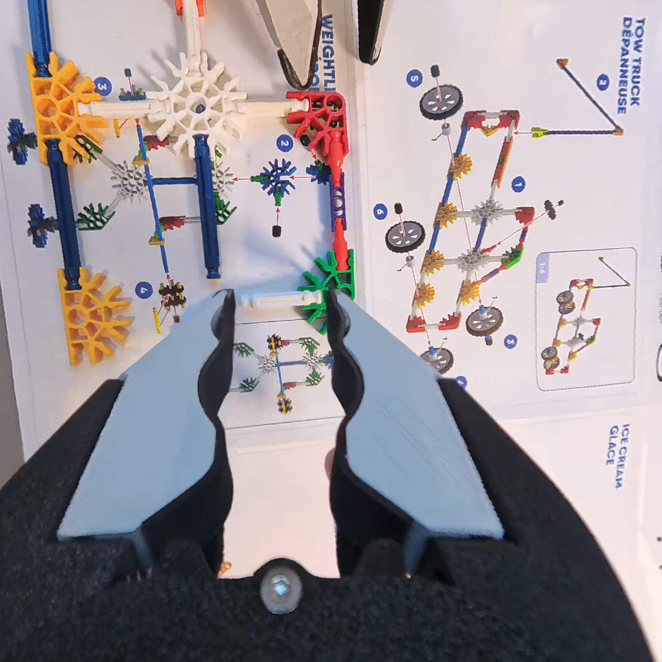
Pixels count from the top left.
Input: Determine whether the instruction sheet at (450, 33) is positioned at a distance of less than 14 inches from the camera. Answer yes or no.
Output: Yes.
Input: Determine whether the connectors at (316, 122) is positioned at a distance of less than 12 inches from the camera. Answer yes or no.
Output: Yes.
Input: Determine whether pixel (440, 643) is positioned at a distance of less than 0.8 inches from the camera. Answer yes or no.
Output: No.
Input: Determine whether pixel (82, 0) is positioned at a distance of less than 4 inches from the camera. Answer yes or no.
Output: No.
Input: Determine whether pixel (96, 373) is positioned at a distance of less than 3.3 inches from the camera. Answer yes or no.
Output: No.
